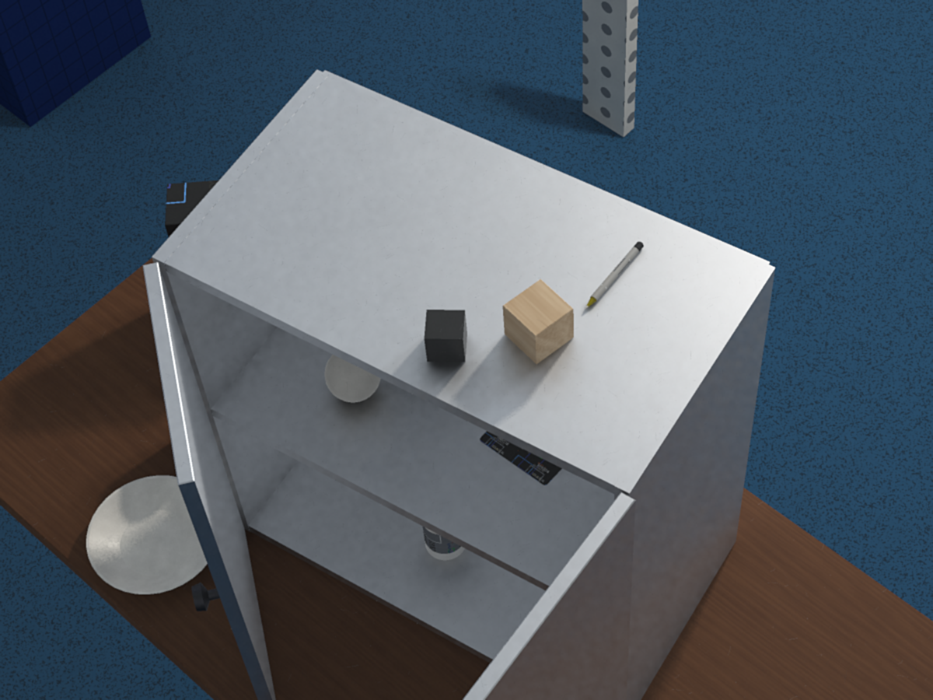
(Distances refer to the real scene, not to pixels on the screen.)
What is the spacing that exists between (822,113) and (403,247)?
2.126 meters

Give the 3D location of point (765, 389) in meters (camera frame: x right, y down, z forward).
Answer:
(0.537, 0.070, 3.191)

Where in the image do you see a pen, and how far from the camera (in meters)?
(615, 273), 1.571 meters

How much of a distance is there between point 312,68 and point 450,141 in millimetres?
2084

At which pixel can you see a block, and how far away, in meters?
(445, 335), 1.509 meters

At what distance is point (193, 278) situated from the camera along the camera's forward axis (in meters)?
1.604

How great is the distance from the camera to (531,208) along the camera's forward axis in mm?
1627

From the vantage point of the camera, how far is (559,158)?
3527 mm

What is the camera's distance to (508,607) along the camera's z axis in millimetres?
1939

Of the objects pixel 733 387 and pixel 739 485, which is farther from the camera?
pixel 739 485

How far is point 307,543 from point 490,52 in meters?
1.912

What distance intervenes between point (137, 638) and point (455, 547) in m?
1.184

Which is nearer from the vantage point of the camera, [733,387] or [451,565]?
[733,387]

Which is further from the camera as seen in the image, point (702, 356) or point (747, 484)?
point (747, 484)

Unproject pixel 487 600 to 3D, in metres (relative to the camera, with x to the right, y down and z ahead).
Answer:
(0.023, 0.274, 1.945)

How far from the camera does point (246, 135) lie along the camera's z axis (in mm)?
3607

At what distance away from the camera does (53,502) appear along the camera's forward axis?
2.066m

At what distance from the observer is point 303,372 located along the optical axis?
6.016ft

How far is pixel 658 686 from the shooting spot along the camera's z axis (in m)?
1.894
